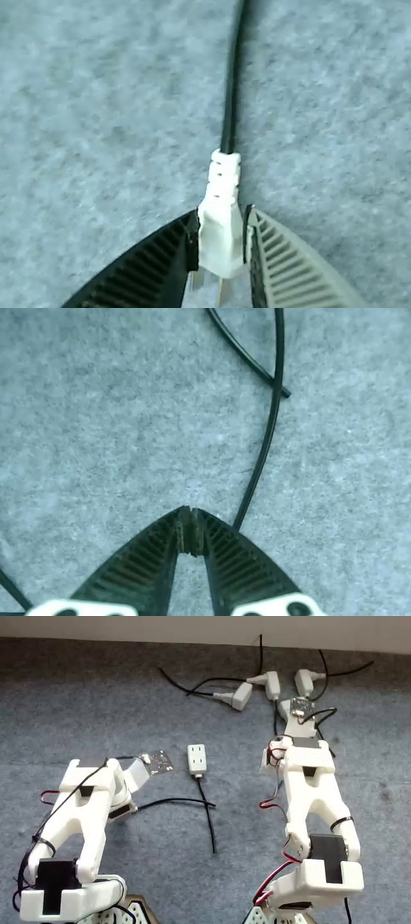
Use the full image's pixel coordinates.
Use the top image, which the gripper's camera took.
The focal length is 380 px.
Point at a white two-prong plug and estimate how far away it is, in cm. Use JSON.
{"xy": [222, 227], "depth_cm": 12.4}
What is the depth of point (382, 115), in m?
0.116
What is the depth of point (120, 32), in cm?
10.7
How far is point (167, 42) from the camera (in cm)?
10.8
